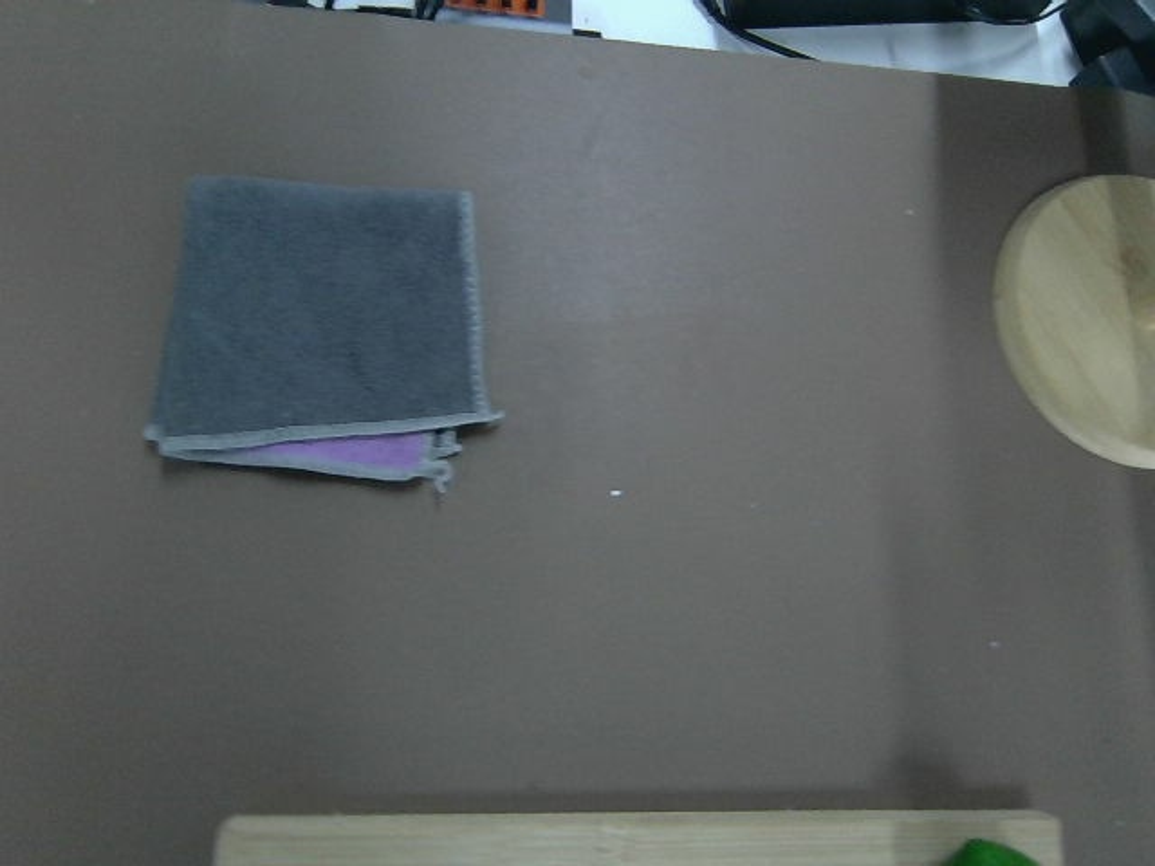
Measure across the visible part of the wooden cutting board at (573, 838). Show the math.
Real span: about 32.8 cm
Opposite edges: (219, 838), (1060, 838)
Span in the image = 1060 - 219 = 841 px
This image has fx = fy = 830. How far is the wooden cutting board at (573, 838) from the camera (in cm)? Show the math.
Depth = focal length * real span / span in the image = 830 * 32.8 / 841 = 32.4 cm
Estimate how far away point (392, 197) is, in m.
0.363
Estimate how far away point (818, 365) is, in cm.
38.9
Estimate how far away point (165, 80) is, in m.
0.375
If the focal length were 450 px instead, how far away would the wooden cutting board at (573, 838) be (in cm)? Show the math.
Depth = focal length * real span / span in the image = 450 * 32.8 / 841 = 17.6 cm
